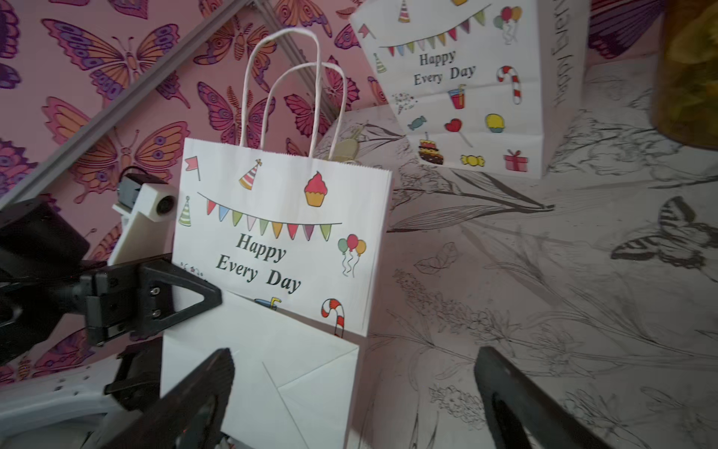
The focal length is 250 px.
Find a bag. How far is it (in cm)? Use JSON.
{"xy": [482, 85], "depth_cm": 30.9}
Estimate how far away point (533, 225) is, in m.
0.327
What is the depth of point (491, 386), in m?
0.086
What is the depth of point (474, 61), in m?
0.292
